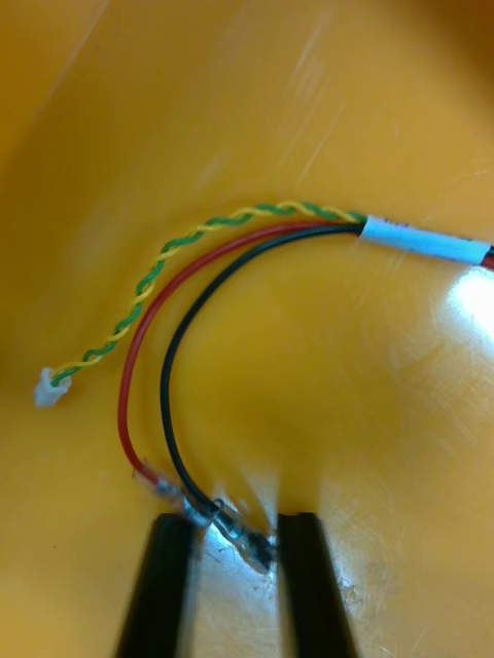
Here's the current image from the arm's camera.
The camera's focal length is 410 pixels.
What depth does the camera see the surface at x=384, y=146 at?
It's roughly 7.6 centimeters from the lens.

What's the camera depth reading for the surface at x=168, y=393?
The depth is 9.1 centimeters.

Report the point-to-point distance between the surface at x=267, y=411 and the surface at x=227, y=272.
3.3 centimeters or so.

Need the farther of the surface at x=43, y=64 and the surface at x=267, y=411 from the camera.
It's the surface at x=267, y=411.

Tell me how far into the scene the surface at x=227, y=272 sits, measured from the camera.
It's roughly 8.4 centimeters from the lens.

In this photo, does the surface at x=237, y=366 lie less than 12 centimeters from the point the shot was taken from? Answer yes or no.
yes

